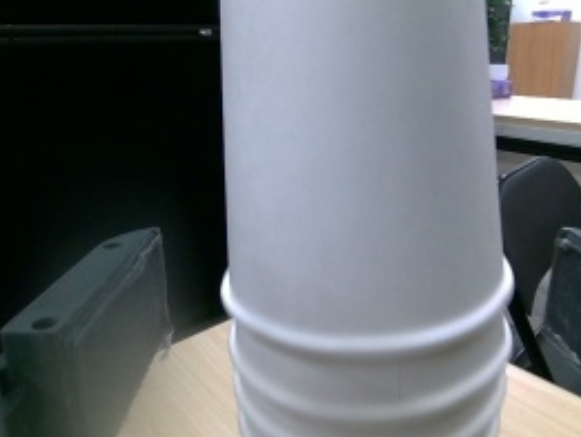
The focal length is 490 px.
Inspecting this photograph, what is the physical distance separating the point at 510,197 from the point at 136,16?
3.266 ft

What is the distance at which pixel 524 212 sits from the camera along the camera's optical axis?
0.80m

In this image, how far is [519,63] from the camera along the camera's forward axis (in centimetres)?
384.6

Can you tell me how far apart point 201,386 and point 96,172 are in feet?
2.90

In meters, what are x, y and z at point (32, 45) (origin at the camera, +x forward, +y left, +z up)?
(1.112, 0.578, 0.388)

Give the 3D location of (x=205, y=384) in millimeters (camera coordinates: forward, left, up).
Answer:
(531, 92, -181)

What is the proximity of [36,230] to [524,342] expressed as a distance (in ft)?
3.62

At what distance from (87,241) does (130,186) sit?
181mm

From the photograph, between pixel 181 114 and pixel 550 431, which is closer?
pixel 550 431

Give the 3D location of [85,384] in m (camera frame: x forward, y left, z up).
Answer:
(0.069, 0.029, -0.023)

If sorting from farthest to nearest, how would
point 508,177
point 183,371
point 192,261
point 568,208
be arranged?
1. point 192,261
2. point 568,208
3. point 508,177
4. point 183,371

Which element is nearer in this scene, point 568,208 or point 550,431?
point 550,431

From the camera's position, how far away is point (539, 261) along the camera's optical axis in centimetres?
79.5

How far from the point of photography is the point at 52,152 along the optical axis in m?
1.19

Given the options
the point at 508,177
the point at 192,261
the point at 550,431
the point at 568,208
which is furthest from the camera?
the point at 192,261

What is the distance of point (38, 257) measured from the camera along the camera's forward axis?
1223mm

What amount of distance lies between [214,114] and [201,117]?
0.04m

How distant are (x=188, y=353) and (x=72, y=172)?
2.655 feet

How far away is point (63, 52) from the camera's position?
3.779 ft

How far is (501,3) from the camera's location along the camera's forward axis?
3.93 metres

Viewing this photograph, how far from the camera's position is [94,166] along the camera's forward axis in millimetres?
1250

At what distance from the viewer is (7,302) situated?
1208 millimetres

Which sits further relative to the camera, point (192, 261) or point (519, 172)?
point (192, 261)
